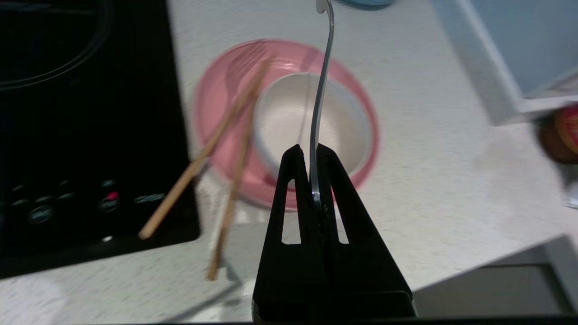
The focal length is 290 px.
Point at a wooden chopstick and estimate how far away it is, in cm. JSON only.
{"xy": [235, 182], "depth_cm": 26.6}
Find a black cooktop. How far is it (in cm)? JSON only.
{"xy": [95, 157], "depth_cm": 26.5}
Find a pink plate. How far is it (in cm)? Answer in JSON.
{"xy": [300, 58], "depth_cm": 34.5}
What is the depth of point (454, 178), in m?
0.368
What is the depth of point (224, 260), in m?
0.268
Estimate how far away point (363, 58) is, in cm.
40.3
